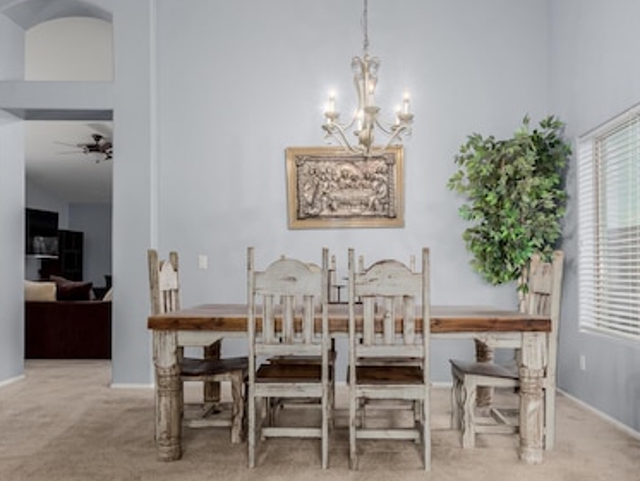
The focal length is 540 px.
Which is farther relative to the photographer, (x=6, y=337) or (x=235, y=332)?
(x=6, y=337)

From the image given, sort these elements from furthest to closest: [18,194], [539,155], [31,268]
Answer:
[31,268] > [18,194] > [539,155]

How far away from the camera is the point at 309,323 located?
2.73 m

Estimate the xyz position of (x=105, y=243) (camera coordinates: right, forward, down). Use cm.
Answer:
(-497, 1279, 7)

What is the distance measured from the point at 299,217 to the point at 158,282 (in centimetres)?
185

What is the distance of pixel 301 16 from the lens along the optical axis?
192 inches

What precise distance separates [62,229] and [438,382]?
1022 cm

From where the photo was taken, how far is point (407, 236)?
474 cm

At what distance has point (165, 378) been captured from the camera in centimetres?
290

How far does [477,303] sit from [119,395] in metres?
3.12

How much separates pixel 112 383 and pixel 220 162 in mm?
2139

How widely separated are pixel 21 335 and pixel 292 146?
9.96ft

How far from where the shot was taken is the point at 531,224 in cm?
414

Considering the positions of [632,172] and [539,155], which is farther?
[539,155]

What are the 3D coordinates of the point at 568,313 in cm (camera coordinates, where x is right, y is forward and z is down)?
(201, 421, 59)

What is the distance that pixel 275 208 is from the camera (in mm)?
4823

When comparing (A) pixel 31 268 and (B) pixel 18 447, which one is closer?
(B) pixel 18 447

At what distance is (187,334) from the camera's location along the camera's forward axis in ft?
9.55

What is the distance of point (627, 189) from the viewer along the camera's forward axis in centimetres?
352

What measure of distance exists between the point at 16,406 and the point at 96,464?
5.41 ft

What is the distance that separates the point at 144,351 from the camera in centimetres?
468

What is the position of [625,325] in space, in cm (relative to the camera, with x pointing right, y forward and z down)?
(204, 345, 57)

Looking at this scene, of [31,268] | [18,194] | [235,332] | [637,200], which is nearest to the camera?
[235,332]
